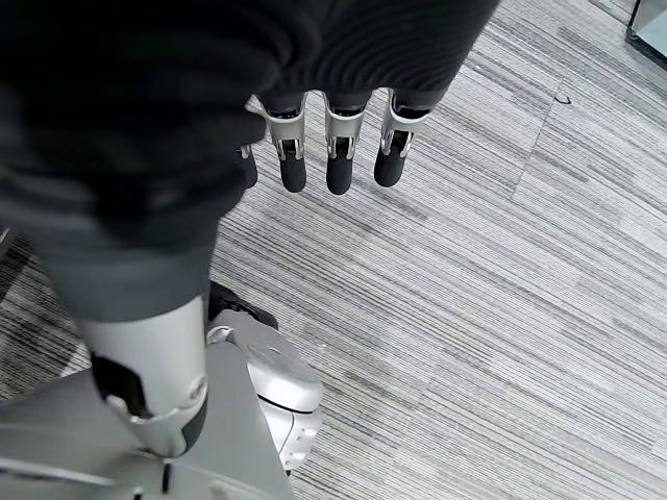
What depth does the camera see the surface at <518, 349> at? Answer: About 55.4 centimeters from the camera.
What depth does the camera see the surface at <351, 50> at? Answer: About 7.1 centimeters from the camera.
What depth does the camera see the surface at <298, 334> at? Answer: About 51.7 centimeters from the camera.
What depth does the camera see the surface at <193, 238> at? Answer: About 6.8 centimeters from the camera.
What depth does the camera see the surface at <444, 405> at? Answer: About 53.0 centimeters from the camera.
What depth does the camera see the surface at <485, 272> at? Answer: About 56.4 centimeters from the camera.
